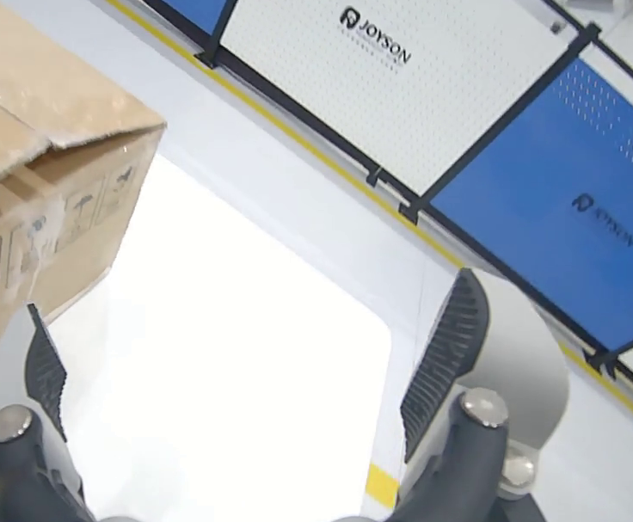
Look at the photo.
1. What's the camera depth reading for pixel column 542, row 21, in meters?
~1.88 metres
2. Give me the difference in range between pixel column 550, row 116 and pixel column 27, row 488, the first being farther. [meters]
~1.99 metres
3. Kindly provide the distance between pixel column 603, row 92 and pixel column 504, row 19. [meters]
~0.55 metres
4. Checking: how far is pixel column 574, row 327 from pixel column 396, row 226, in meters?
~1.21 metres
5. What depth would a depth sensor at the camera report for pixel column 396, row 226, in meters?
~2.18 metres
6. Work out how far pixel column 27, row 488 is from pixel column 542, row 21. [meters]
~2.36 metres
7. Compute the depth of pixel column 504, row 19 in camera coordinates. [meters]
~1.91 metres
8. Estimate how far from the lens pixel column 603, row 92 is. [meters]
~1.94 metres
